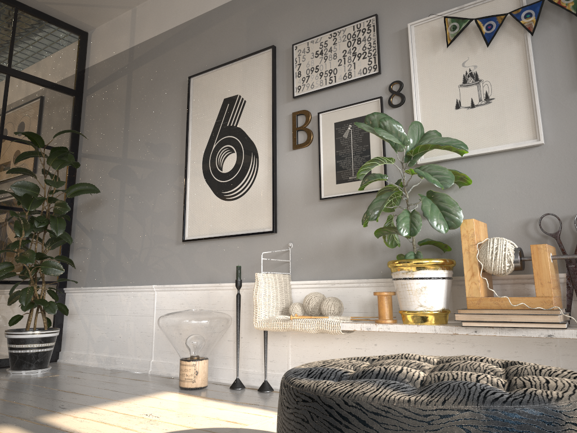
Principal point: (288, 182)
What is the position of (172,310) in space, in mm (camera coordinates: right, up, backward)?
(-801, -885, -3449)

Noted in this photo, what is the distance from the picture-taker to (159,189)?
12.3ft

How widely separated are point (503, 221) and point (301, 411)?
1607 millimetres

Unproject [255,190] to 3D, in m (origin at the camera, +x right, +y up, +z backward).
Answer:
(-0.21, -0.05, -3.16)

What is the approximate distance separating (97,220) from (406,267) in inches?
115

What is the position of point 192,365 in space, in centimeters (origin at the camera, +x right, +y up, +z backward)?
(-54, -103, -283)

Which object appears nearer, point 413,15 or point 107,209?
point 413,15

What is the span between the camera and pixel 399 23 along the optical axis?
9.10 ft

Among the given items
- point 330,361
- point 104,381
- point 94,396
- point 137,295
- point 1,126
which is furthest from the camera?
point 1,126

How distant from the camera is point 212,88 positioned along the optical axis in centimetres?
357

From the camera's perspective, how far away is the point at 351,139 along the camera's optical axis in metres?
2.80

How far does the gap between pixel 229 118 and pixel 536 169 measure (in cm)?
196

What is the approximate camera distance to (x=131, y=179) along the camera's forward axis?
13.1ft

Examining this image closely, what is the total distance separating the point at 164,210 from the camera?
3.69 meters

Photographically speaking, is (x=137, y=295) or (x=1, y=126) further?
(x=1, y=126)

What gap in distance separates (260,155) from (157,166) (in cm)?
104

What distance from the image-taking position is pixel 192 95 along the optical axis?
3683 mm

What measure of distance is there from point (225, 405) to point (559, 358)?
1519 mm

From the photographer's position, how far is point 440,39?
2587 millimetres

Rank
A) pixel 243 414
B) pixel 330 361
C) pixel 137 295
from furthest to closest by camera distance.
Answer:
pixel 137 295 > pixel 243 414 > pixel 330 361

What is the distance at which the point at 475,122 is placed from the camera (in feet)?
7.89

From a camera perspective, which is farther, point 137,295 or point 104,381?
point 137,295

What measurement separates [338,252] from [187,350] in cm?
102
